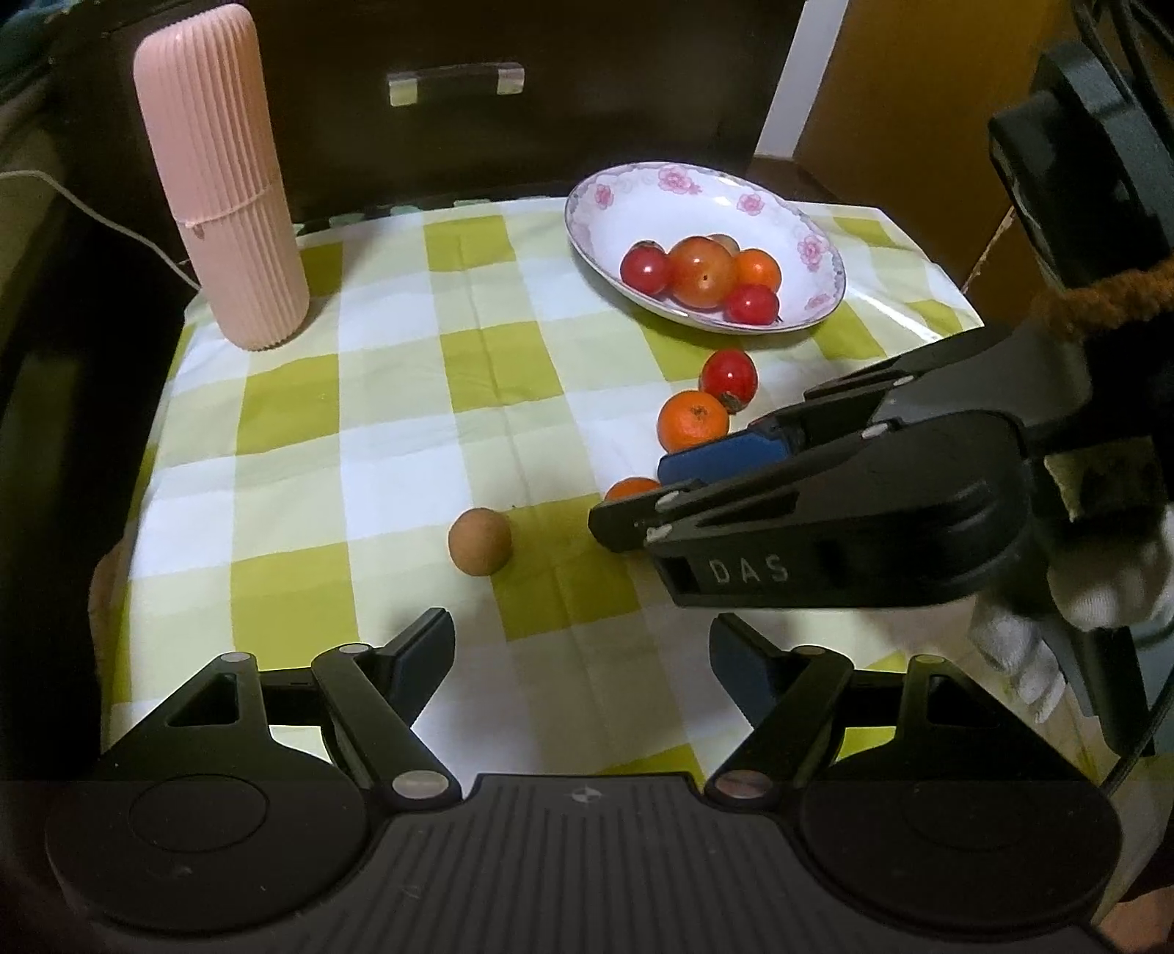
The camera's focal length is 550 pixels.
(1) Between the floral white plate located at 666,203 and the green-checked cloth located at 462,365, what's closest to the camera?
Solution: the green-checked cloth
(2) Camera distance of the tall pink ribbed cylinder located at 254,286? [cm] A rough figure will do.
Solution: around 23 cm
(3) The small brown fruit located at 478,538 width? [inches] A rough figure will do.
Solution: around 1 in
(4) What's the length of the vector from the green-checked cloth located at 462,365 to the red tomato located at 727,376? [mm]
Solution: around 136 mm
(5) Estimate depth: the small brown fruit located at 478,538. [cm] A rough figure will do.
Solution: around 21 cm
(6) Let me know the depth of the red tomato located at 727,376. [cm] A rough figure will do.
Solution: around 26 cm
